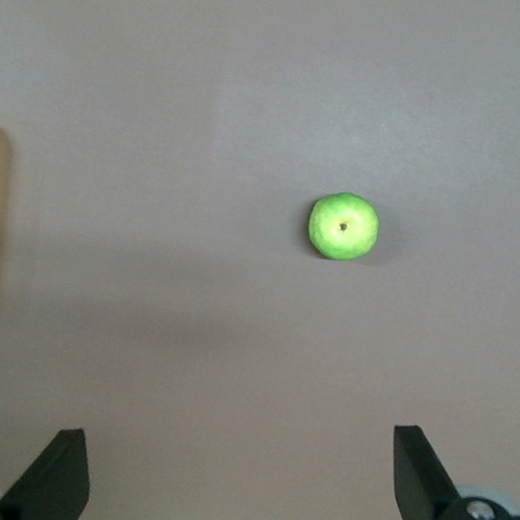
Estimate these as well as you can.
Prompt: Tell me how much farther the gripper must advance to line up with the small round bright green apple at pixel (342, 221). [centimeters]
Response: 40.8 centimeters.

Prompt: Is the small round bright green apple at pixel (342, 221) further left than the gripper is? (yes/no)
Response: No.

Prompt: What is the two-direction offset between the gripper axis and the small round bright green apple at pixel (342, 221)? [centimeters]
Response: 8.8 centimeters to the right, 4.1 centimeters up.

